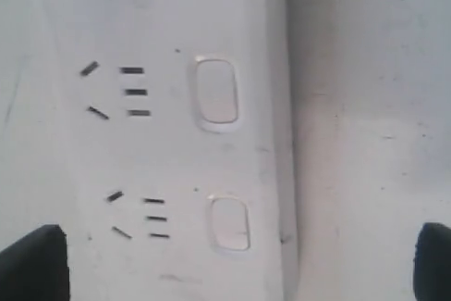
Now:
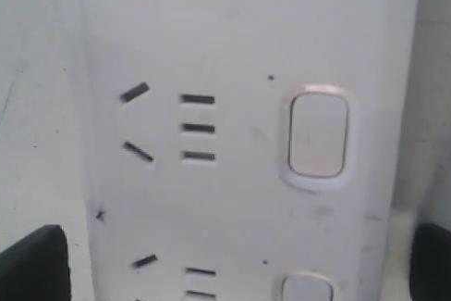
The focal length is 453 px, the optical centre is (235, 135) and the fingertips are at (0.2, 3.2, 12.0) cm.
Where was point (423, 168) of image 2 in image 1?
[325, 118]
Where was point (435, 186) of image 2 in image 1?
[337, 131]
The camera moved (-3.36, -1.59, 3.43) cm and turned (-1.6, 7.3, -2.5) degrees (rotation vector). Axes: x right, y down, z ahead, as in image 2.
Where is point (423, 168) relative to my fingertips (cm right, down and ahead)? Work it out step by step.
Same point in image 1: (325, 118)
Lens distortion: small
Corrected for the turn = (325, 118) rotated by (1.6, -7.3, 2.5) degrees = (267, 108)
Disparity in x = 267 - 423 = -156 px
Pixels from centre = 267 - 235 = 32 px
Depth = (focal length · move right - pixels from centre · move ahead) / disparity = (453 · (-3.36) - 32 · 3.43) / (-156) = (-1522.08 - 109.76) / (-156) = -1631.84 / (-156) = 10.5 cm
Right of the camera = (x - centre x) · depth / focal length = (423 - 235) · 10.5 / 453 = 4.4 cm
Down from the camera = (y - centre y) · depth / focal length = (168 - 135) · 10.5 / 453 = 0.8 cm
From the fingertips = (right, down, depth) - fingertips = (4.4, 0.8, 10.5) - (0.2, 3.2, 12.0) = (4.2, -2.4, -1.5) cm
Between the fingers? no
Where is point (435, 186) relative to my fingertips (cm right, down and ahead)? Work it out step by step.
Same point in image 1: (337, 131)
Lens distortion: small
Corrected for the turn = (337, 131) rotated by (1.6, -7.3, 2.5) degrees = (278, 122)
Disparity in x = 278 - 435 = -157 px
Pixels from centre = 278 - 235 = 43 px
Depth = (focal length · move right - pixels from centre · move ahead) / disparity = (453 · (-3.36) - 43 · 3.43) / (-157) = (-1522.08 - 147.49) / (-157) = -1669.57 / (-157) = 10.6 cm
Right of the camera = (x - centre x) · depth / focal length = (435 - 235) · 10.6 / 453 = 4.7 cm
Down from the camera = (y - centre y) · depth / focal length = (186 - 135) · 10.6 / 453 = 1.2 cm
From the fingertips = (right, down, depth) - fingertips = (4.7, 1.2, 10.6) - (0.2, 3.2, 12.0) = (4.5, -2.0, -1.4) cm
Between the fingers? no
